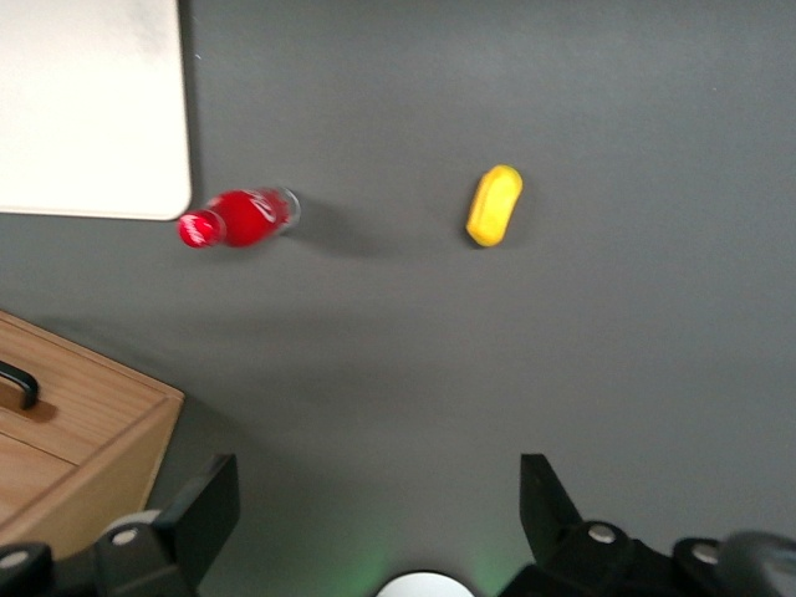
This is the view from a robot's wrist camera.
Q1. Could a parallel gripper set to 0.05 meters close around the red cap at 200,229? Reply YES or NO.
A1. YES

